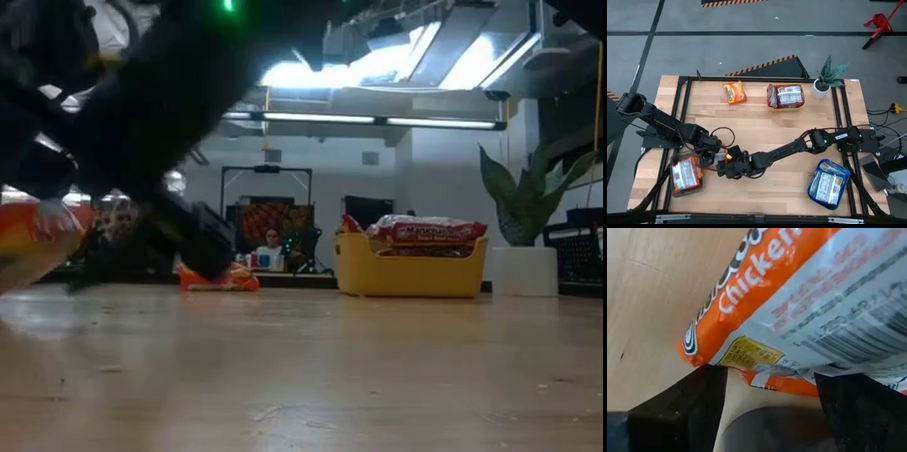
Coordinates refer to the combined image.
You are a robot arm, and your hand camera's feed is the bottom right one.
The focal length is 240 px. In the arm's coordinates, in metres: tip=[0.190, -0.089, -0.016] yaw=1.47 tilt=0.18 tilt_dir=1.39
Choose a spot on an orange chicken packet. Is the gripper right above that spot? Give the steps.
Orange chicken packet: at (819, 282)
Going straight down, the gripper lands at: (770, 363)
Offset right in the picture ≈ -0.002 m
Offset up in the picture ≈ 0.046 m
Picture right, in the arm's axes = (cos(yaw), sin(yaw)) = (cos(1.47), sin(1.47)) = (0.101, 0.995)
Picture up, in the arm's axes = (-sin(yaw), cos(yaw)) = (-0.995, 0.101)
Move = offset right * picture right + offset up * picture up = -0.002 * (0.101, 0.995) + 0.046 * (-0.995, 0.101) = (-0.046, 0.003) m
Goal = tip + move = (0.190, -0.089) + (-0.046, 0.003) = (0.144, -0.086) m
Distance to move = sqrt((-0.046)^2 + 0.003^2) = 0.046 m
Lined up (within 0.02 m)? 0.046 >= 0.02, so no
